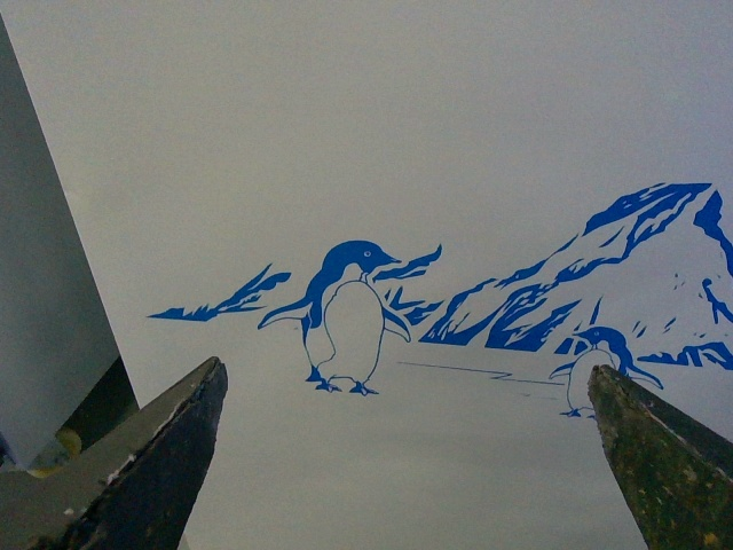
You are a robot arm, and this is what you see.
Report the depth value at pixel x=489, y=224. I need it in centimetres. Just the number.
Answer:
25.8
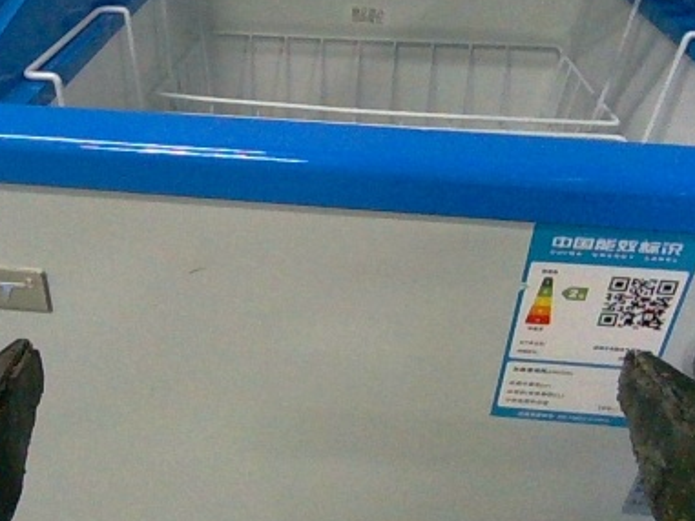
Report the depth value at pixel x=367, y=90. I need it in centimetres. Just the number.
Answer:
81.0
